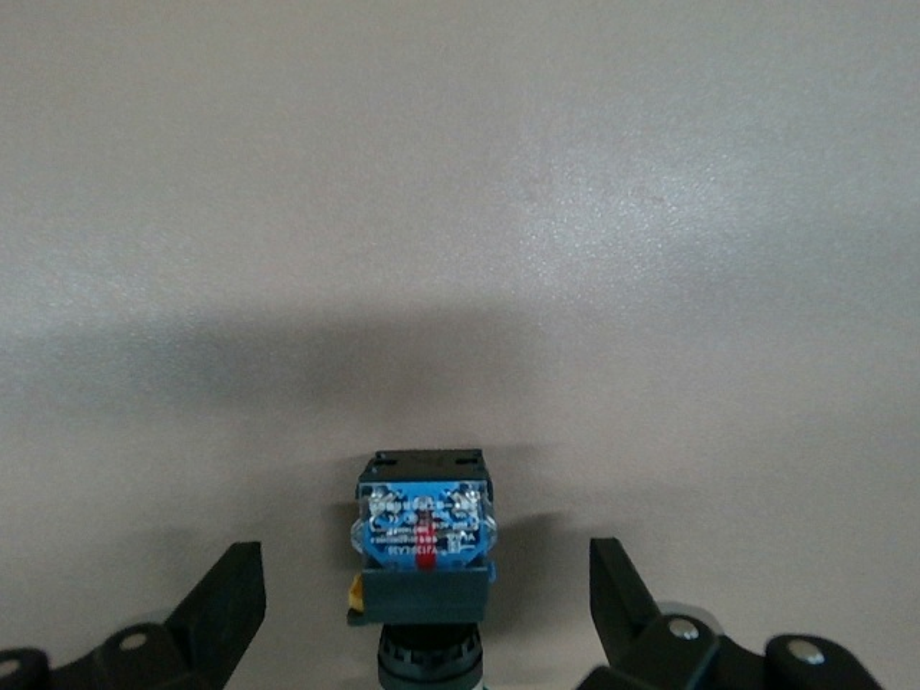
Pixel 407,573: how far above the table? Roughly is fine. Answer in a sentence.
Its height is 33 millimetres.
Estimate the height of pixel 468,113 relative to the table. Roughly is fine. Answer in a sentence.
Its height is 0 millimetres.
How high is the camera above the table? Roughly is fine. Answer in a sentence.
It's 161 millimetres up.
